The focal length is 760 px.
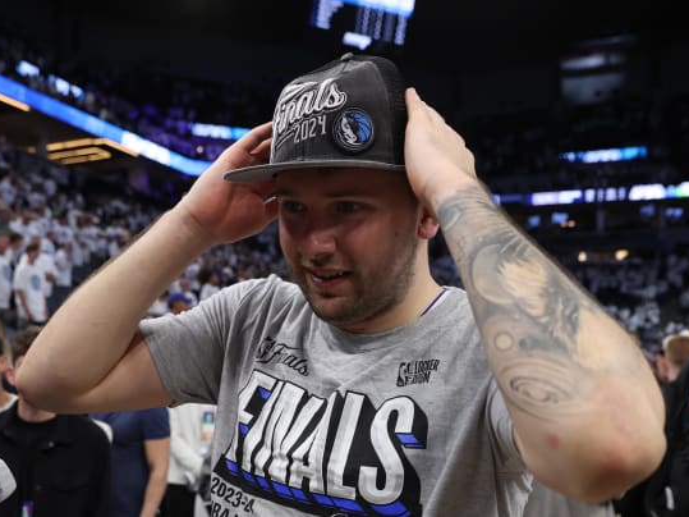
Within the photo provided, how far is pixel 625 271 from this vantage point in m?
24.3

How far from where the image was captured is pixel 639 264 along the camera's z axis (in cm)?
2432

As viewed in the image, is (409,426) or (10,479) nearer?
(409,426)

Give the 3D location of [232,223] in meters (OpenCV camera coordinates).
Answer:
(-0.21, -0.07, 1.44)

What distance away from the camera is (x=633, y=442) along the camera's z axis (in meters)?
0.80

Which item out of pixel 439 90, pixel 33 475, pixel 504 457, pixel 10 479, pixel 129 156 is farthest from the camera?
pixel 439 90

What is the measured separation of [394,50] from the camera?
2290 cm

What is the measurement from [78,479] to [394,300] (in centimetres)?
208

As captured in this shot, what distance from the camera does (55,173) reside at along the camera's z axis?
19.9 metres

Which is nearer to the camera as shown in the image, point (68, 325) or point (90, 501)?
point (68, 325)

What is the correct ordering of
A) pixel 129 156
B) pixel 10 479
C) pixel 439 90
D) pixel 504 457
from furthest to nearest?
1. pixel 439 90
2. pixel 129 156
3. pixel 10 479
4. pixel 504 457

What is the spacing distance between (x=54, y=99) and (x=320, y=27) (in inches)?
290

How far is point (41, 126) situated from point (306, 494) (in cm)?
2245

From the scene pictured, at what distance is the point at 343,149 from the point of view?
1.14 meters

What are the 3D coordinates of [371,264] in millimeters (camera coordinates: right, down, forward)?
(41, 9, 1160)

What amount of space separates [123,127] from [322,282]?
2371cm

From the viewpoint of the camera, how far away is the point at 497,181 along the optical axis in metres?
28.3

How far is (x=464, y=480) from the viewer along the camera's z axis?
3.43 feet

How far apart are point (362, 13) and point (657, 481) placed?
1860 cm

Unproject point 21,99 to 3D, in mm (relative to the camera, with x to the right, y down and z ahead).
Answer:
(-7970, -3930, 19259)

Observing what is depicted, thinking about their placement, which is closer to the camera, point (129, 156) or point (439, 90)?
point (129, 156)

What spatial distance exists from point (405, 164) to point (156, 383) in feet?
2.03

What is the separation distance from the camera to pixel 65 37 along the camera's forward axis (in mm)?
26327
